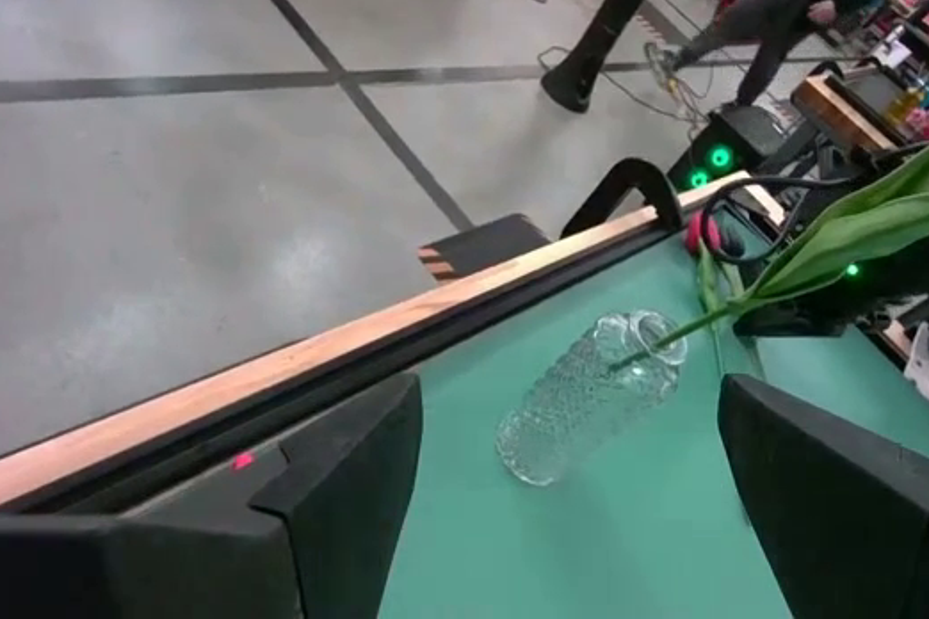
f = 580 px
### The gripper must shift which way to line up with the leaf at [867, 235], left or right?
Right, no doubt.

### From this vantage point, how far off is the leaf at [867, 235] in cm?
About 17.3 cm from the camera.

